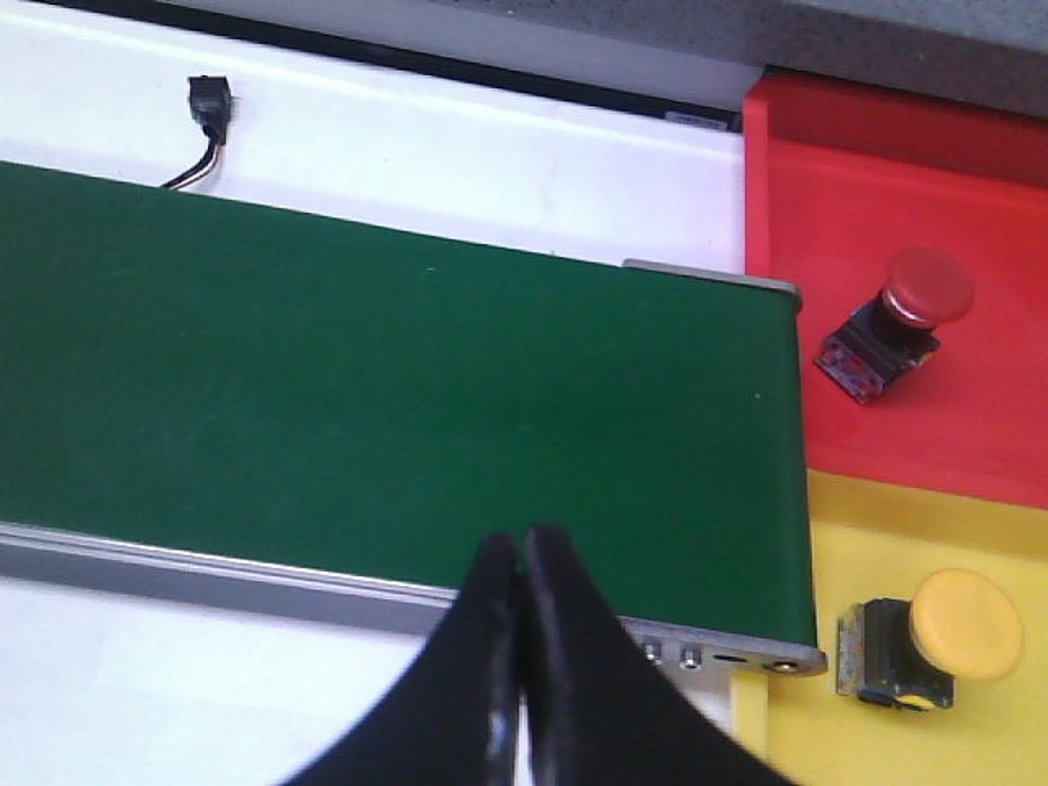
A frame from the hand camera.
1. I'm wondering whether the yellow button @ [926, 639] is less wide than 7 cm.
Yep
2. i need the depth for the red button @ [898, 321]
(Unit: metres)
Roughly 0.357 m from the viewpoint.
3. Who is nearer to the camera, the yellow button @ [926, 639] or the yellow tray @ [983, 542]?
The yellow button is closer.
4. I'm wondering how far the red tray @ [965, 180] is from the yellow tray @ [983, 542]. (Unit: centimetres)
About 23.8 cm.
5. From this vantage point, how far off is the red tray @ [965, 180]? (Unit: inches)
The depth is 19.4 in.
